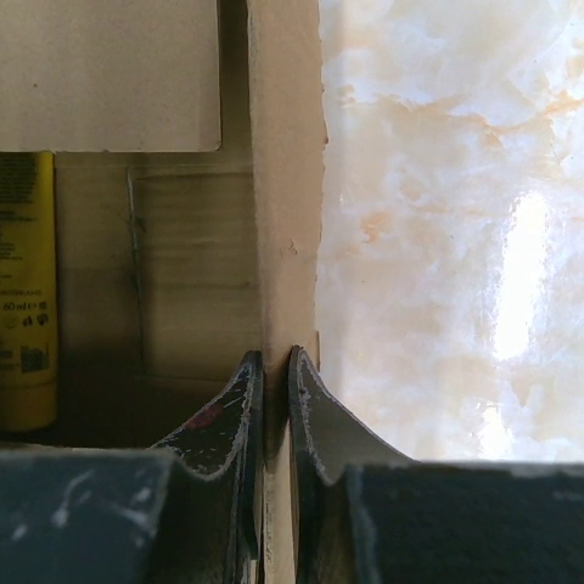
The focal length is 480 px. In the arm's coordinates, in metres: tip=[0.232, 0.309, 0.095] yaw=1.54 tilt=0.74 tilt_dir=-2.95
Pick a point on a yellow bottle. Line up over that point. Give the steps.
Yellow bottle: at (12, 185)
Going straight down, the gripper lands at: (280, 360)
Offset right in the image ≈ -0.100 m
Offset up in the image ≈ 0.056 m
Image right, in the arm's axes = (cos(yaw), sin(yaw)) = (cos(1.54), sin(1.54)) = (0.031, 1.000)
Image up, in the arm's axes = (-sin(yaw), cos(yaw)) = (-1.000, 0.031)
Move = offset right · image right + offset up · image up = -0.100 · (0.031, 1.000) + 0.056 · (-1.000, 0.031) = (-0.059, -0.098) m
Goal = tip + move = (0.232, 0.309) + (-0.059, -0.098) = (0.173, 0.211) m
Distance to move = √((-0.059)² + (-0.098)²) = 0.114 m
Lined up to begin with (within 0.02 m)? 0.114 ≥ 0.02, so no
